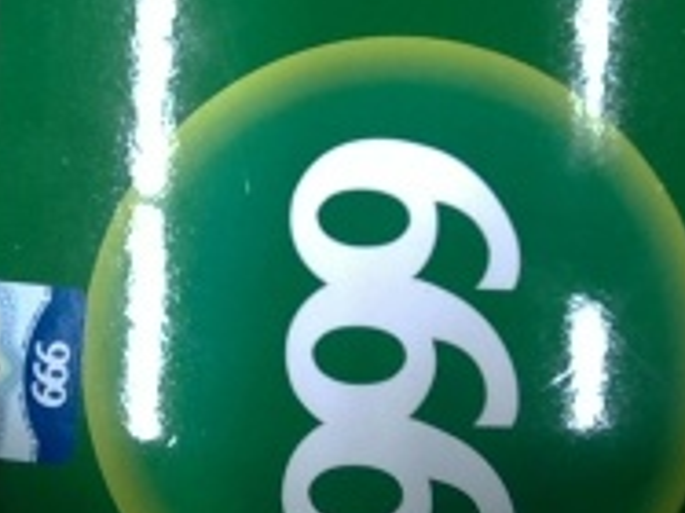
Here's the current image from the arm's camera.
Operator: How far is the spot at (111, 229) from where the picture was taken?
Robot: Roughly 2.7 inches.
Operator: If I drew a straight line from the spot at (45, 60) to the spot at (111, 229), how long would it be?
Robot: I get 0.6 inches.
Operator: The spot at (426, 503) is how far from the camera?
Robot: It's about 2.8 inches away.
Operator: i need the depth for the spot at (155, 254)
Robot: About 2.7 inches from the camera.
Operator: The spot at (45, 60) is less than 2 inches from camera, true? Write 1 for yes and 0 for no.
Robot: 0
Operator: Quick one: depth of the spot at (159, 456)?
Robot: Close to 2.8 inches.
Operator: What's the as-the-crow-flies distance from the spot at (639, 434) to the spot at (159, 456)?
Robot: Approximately 1.7 inches.
